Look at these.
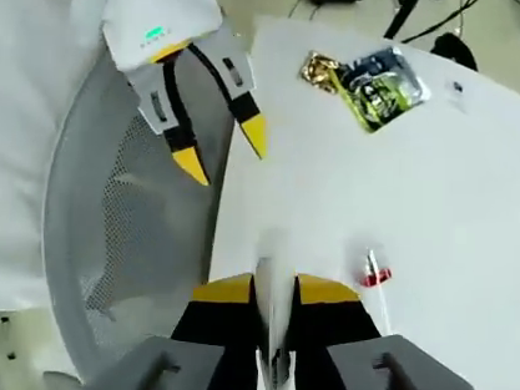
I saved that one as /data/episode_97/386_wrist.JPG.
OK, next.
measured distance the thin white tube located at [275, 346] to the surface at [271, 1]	155.5 centimeters.
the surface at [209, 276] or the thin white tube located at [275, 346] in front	The thin white tube located at [275, 346].
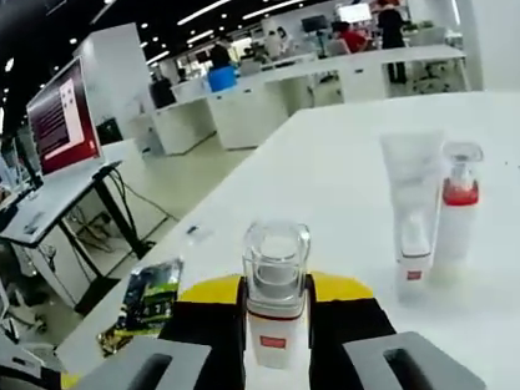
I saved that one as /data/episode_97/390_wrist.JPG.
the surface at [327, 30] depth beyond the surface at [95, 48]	118.8 centimeters.
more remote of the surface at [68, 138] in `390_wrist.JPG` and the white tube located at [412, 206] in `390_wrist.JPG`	The surface at [68, 138] in `390_wrist.JPG`.
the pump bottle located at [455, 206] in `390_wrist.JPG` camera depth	19.1 centimeters.
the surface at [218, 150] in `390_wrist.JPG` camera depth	338.4 centimeters.
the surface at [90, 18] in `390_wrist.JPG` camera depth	289.7 centimeters.
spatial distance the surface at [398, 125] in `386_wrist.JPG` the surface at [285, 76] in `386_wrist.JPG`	18.6 centimeters.
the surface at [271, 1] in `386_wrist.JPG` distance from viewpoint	116.9 centimeters.
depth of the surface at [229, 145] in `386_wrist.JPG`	34.4 centimeters.
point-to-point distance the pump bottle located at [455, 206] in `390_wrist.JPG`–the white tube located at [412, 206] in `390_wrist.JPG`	4.3 centimeters.
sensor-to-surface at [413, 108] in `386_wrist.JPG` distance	34.8 centimeters.
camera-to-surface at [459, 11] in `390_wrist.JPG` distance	159.9 centimeters.
